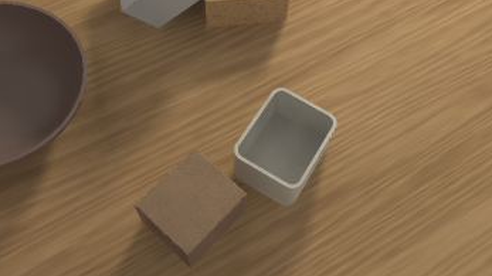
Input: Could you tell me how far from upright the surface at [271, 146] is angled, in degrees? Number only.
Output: 90
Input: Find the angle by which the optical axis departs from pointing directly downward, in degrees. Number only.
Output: 24
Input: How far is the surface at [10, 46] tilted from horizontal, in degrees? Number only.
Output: 40
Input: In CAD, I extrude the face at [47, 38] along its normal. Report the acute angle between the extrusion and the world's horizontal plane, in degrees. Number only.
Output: 37
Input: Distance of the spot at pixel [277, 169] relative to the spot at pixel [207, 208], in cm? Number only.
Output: 8.4
